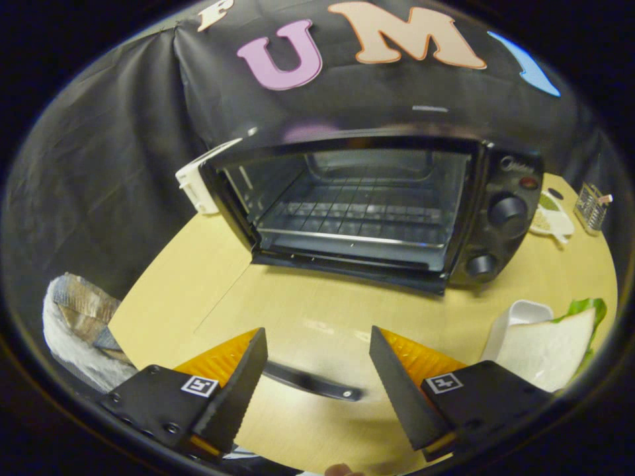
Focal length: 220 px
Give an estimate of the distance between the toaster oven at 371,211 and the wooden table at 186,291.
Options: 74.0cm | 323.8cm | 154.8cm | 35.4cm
35.4cm
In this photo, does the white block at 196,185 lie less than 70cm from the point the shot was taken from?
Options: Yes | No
Yes
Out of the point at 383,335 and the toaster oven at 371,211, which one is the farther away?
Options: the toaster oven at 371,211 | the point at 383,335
the toaster oven at 371,211
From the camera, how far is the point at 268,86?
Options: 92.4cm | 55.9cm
55.9cm
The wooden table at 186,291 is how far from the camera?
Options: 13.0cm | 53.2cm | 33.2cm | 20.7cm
33.2cm
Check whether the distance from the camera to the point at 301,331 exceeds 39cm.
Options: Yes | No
No
